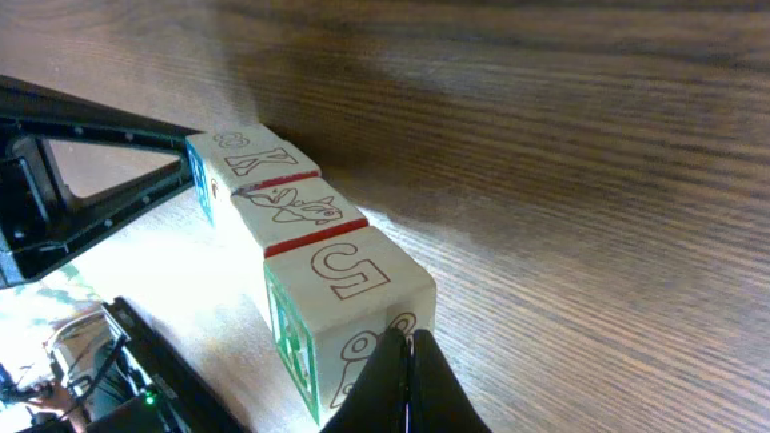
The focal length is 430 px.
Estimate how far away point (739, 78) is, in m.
0.075
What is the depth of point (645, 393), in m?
0.107
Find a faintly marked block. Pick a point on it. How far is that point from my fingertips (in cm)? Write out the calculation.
Where the fingertips would meet: pixel (403, 350), depth ~ 9.5 cm
Faintly marked block: pixel (350, 287), depth ~ 9.3 cm
Forward = object depth - fingertip depth = 9.3 - 9.5 = -0.2 cm
Right of the fingertips ~ -1.1 cm
Down from the fingertips ~ -1.4 cm
Distance = sqrt(forward**2 + right**2 + down**2) = sqrt((-0.2)**2 + (-1.1)**2 + (-1.4)**2) = 1.8 cm
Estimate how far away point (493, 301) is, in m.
0.130
